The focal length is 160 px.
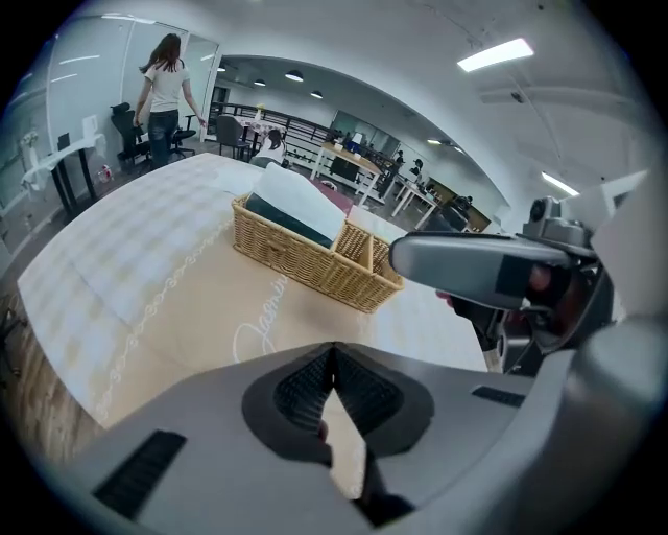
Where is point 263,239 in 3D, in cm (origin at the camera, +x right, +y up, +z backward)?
(-11.0, 4.1, -23.5)

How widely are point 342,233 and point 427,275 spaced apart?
265 millimetres

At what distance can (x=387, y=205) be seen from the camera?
3.792m

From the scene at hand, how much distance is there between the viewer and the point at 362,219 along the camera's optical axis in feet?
1.929

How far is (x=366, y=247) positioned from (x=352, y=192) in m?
3.431

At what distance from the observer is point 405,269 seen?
0.091 m

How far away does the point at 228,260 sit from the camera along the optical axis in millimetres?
243

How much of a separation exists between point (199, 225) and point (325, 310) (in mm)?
304

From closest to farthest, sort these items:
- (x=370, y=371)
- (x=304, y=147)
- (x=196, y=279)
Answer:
(x=370, y=371) → (x=196, y=279) → (x=304, y=147)

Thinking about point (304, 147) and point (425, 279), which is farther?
point (304, 147)

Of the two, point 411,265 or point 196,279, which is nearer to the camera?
point 411,265

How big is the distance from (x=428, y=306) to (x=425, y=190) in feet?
12.168

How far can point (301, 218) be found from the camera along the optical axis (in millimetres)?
240

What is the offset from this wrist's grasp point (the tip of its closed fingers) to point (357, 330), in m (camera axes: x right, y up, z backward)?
(0.034, -0.059, -0.150)

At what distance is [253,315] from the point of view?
0.206 m

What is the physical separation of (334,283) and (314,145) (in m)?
4.492

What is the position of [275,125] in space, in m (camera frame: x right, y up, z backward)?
(-0.965, 2.329, -2.019)

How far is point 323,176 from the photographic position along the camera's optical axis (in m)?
3.381

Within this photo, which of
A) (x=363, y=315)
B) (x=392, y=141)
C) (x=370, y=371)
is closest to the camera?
(x=370, y=371)

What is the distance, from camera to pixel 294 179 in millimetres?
246

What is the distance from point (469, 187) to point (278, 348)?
6.712 m

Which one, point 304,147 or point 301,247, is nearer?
point 301,247

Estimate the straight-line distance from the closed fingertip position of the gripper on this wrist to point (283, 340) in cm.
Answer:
13.0

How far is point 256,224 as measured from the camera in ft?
0.718

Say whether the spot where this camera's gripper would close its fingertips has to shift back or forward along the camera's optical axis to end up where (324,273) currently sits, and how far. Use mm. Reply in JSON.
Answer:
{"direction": "forward", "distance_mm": 141}

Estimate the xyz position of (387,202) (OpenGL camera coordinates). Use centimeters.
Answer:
(150.3, 176.5, -405.5)

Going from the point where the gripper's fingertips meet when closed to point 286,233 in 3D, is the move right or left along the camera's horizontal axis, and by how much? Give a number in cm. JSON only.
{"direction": "left", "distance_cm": 7.4}
